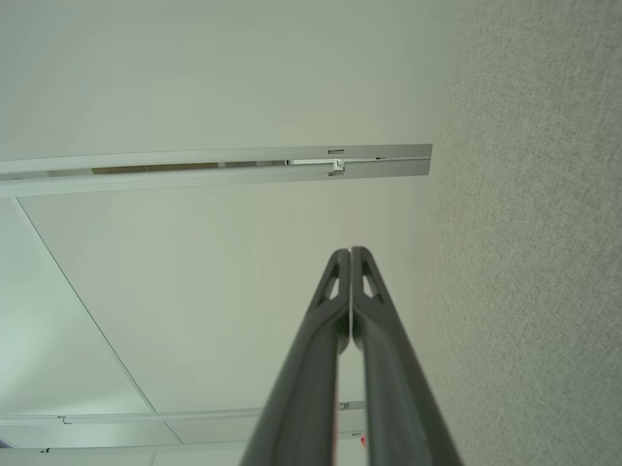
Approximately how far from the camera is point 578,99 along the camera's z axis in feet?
0.49

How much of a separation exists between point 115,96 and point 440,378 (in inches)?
30.56

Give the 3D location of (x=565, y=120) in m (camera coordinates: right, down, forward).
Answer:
(0.139, -0.062, 0.160)

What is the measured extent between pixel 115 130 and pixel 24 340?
823mm

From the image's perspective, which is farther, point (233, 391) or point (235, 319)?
point (233, 391)

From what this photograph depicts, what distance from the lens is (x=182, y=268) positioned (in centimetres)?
90.7

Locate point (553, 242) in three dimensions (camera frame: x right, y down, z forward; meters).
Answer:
(0.141, 0.006, 0.172)

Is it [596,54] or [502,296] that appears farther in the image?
[502,296]

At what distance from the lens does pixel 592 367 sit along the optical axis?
0.15 m

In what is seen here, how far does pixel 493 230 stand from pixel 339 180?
530 millimetres

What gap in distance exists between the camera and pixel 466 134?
0.28 meters

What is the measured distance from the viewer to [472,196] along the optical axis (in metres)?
0.27

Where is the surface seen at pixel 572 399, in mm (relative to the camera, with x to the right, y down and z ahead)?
(145, 93, 162)

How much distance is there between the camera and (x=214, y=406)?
4.213ft

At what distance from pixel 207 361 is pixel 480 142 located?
3.698ft

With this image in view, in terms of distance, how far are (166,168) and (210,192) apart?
4.25 inches

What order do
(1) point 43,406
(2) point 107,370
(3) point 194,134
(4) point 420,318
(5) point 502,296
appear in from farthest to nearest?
(1) point 43,406 > (2) point 107,370 > (3) point 194,134 > (4) point 420,318 > (5) point 502,296

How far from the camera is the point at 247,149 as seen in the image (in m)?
0.72

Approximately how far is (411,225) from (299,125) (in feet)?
1.22

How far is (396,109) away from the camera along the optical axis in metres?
0.66

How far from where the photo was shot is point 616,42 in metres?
0.13

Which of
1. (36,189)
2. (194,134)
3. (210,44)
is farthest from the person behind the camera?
(36,189)
